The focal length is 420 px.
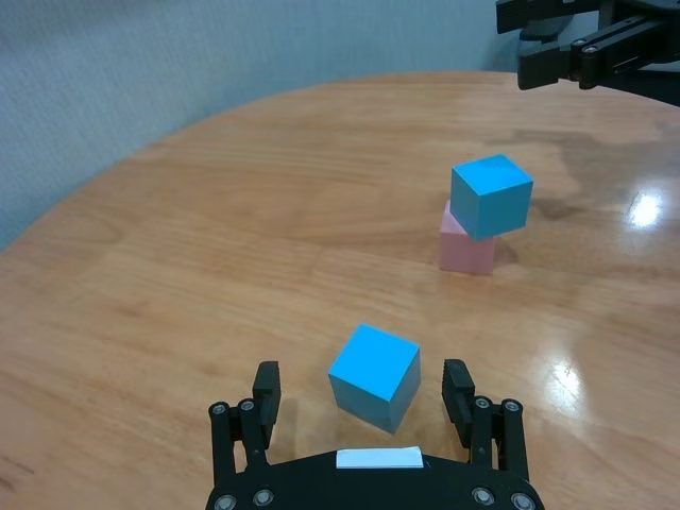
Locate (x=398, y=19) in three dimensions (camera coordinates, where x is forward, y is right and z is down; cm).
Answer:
(71.9, 11.1, -41.6)

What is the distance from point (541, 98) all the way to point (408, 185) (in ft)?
0.589

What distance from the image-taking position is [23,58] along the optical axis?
1.130ft

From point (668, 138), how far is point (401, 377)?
11.83 inches

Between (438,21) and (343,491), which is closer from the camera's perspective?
(343,491)

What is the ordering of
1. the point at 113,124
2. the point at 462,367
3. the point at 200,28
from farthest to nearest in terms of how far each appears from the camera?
the point at 200,28 → the point at 113,124 → the point at 462,367

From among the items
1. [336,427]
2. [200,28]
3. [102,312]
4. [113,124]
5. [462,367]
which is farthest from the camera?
[200,28]

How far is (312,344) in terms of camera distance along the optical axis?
0.742 ft

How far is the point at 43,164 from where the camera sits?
0.380 meters

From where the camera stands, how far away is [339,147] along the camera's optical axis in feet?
1.250

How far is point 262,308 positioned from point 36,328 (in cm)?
15.2

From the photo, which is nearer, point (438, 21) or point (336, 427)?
point (336, 427)

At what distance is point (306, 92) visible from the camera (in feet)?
1.600

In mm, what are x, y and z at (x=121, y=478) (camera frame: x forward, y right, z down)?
(187, -97, 100)

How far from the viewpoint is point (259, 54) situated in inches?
20.63

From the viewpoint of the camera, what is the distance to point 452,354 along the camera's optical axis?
20.9 cm

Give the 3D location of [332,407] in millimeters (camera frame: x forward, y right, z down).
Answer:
(198, -1, 70)

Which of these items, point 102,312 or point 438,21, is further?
point 438,21

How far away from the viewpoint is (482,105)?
39.6cm

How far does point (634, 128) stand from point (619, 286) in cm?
18.1

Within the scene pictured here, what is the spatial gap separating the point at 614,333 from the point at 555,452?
73 millimetres

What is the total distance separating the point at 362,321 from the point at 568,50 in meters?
0.169

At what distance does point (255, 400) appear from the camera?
0.155 m
